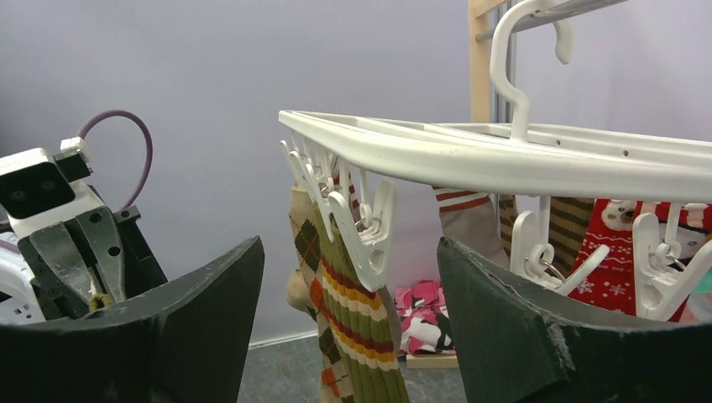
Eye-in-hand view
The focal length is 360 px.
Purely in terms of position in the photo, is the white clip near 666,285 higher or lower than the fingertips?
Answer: lower
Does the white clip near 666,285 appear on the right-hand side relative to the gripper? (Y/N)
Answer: Y
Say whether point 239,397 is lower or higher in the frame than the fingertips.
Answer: lower
